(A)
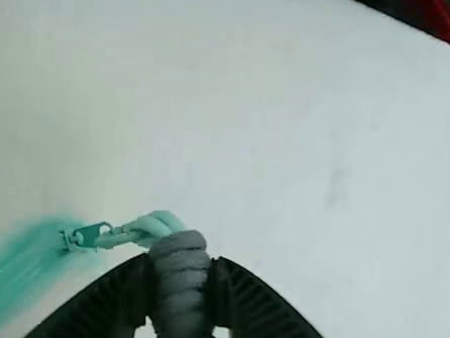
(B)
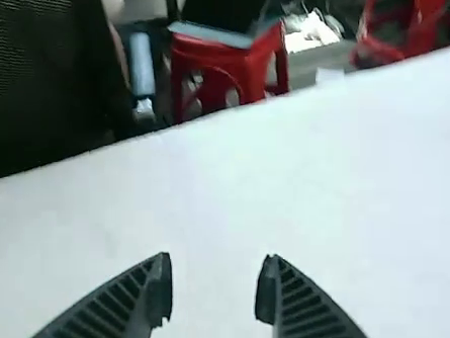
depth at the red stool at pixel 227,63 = 126.1 cm
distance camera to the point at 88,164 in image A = 26.8 cm
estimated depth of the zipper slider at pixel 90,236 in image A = 23.8 cm
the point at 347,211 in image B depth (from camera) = 38.2 cm
